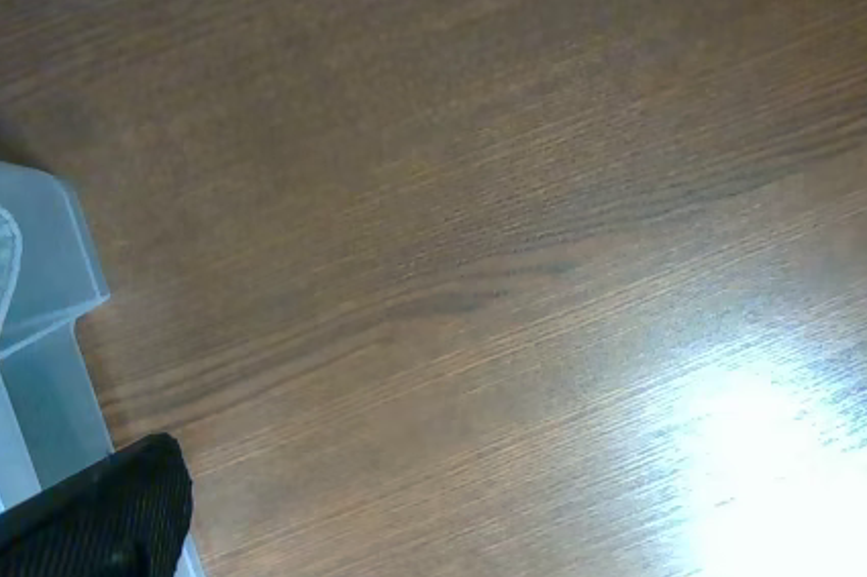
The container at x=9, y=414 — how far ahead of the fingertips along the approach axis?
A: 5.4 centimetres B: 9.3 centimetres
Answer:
B
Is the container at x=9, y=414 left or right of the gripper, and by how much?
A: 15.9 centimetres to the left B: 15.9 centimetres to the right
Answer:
A
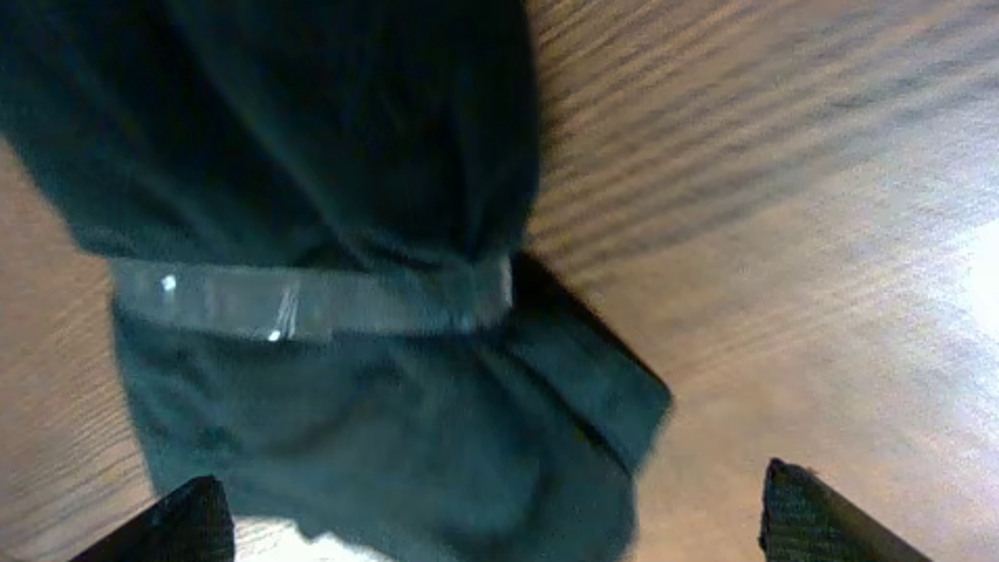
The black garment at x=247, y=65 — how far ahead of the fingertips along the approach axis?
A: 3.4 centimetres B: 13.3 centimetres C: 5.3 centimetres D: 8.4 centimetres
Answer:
C
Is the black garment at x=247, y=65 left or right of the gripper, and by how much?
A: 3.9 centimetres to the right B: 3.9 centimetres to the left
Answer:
B
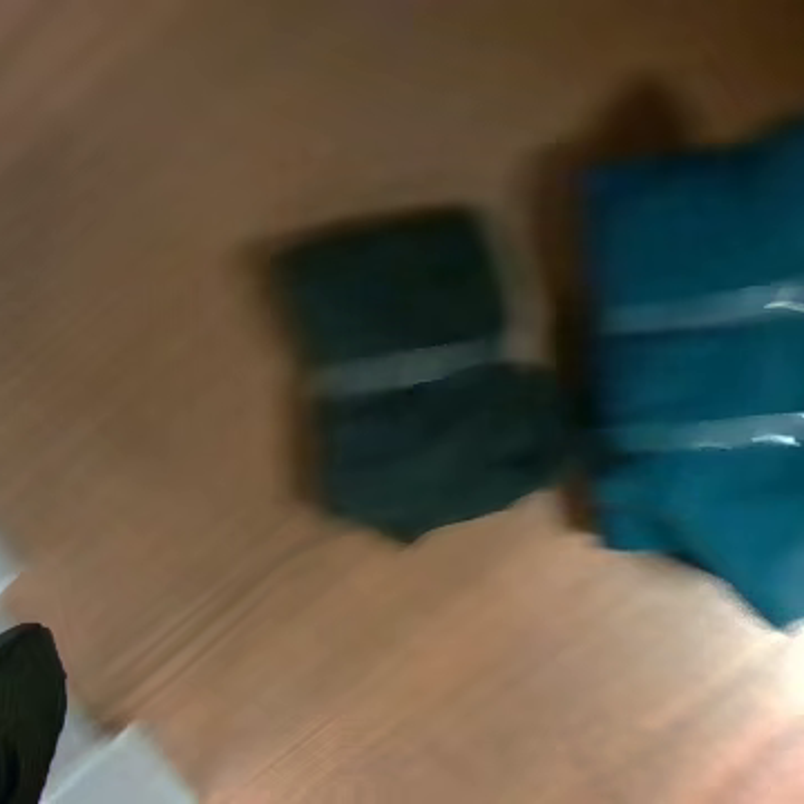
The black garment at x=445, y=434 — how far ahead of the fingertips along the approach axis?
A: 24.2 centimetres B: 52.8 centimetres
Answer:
A
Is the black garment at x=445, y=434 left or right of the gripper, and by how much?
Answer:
1.7 centimetres to the right.
